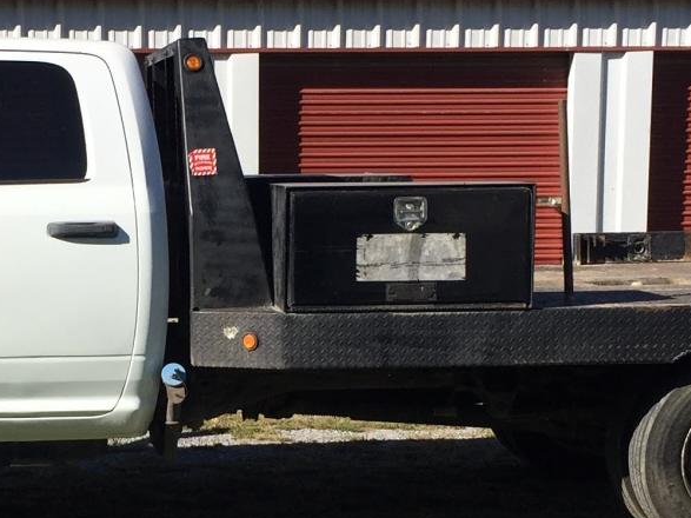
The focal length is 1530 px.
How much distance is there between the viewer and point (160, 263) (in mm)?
5204

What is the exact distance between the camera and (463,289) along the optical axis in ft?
17.6

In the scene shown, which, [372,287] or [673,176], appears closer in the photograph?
[372,287]

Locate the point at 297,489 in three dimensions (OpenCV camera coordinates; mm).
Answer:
(-218, 1035, 6916)

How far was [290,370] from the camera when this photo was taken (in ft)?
17.3

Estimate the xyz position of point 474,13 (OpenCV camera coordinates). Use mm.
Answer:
(1083, -2108, 13602)

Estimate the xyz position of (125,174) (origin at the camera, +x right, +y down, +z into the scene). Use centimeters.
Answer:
(-75, -29, 521)

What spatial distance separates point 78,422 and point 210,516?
3.78ft

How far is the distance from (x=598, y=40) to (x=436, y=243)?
8.92 metres

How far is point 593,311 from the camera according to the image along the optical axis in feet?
18.2

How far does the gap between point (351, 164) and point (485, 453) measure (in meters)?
6.12

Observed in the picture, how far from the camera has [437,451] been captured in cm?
806

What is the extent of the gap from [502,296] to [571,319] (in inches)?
10.6

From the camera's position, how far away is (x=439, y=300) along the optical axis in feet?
17.6

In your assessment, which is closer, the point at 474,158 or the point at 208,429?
the point at 208,429

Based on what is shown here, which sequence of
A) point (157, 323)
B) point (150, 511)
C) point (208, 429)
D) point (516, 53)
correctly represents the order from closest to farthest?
point (157, 323)
point (150, 511)
point (208, 429)
point (516, 53)

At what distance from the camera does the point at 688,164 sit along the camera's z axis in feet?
47.3

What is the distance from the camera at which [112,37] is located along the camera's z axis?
42.2ft

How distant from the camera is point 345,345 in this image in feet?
17.3

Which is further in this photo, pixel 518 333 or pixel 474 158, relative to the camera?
pixel 474 158

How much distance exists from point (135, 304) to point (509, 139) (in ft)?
30.0

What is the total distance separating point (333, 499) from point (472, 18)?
7.66 metres

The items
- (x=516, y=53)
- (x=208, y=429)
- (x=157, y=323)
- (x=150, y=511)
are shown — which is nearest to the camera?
(x=157, y=323)
